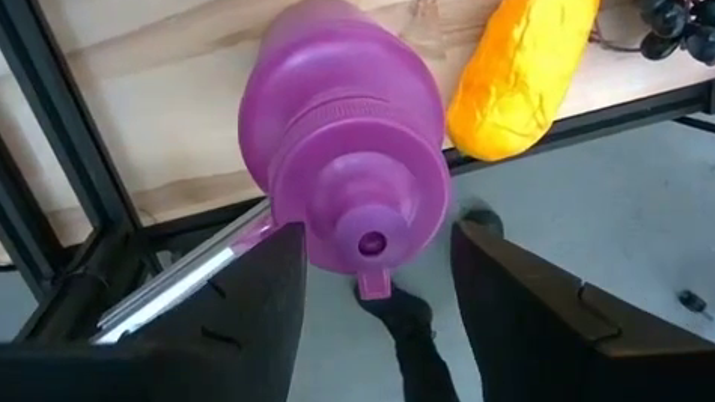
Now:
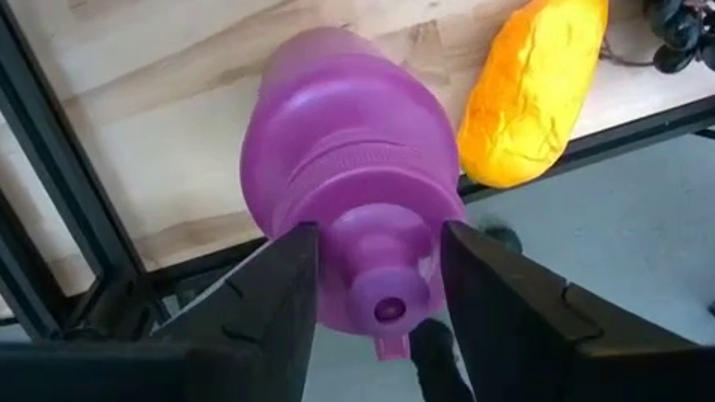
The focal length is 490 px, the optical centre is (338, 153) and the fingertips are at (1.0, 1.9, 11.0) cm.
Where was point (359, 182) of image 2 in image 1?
[348, 132]
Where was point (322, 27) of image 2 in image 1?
out of view
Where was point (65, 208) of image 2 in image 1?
[67, 161]
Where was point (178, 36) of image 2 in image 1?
out of view
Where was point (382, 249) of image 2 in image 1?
[369, 190]
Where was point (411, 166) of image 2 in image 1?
[399, 120]
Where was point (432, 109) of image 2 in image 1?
[423, 74]
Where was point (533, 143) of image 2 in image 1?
[521, 118]
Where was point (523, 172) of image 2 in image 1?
[509, 146]
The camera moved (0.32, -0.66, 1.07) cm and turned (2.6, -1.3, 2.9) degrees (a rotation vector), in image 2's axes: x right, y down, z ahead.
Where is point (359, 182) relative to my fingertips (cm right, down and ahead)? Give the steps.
Match in image 1: (348, 132)
Lens distortion: small
Corrected for the turn = (348, 132) rotated by (-2.6, 1.3, -2.9) degrees = (359, 153)
Parallax in y = 153 - 182 = -29 px
Pixels from centre = 153 - 153 = 0 px
Depth = (focal length * move down - pixels from centre * move ahead) / parallax = (490 * (-0.66) - 0 * 1.07) / (-29) = (-323.4 - 0) / (-29) = -323.4 / (-29) = 11.2 cm
Right of the camera = (x - centre x) * depth / focal length = (359 - 338) * 11.2 / 490 = 0.5 cm
Down from the camera = (y - centre y) * depth / focal length = (182 - 153) * 11.2 / 490 = 0.7 cm
Offset = (right, down, depth) - fingertips = (0.5, 0.7, 11.2) - (1.0, 1.9, 11.0) = (-0.5, -1.2, 0.2) cm
If I closed now, would that point be between the fingertips? maybe
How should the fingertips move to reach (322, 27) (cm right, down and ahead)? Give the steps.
Match in image 1: out of view, so can't triangulate
Depth: about 25.5 cm
Right of the camera = (x - centre x) * depth / focal length = (322 - 338) * 25.5 / 490 = -0.8 cm
Down from the camera = (y - centre y) * depth / focal length = (27 - 153) * 25.5 / 490 = -6.6 cm
Offset = (right, down, depth) - fingertips = (-0.8, -6.6, 25.5) - (1.0, 1.9, 11.0) = (-1.8, -8.5, 14.5) cm
If I closed now, would that point be between the fingertips? no
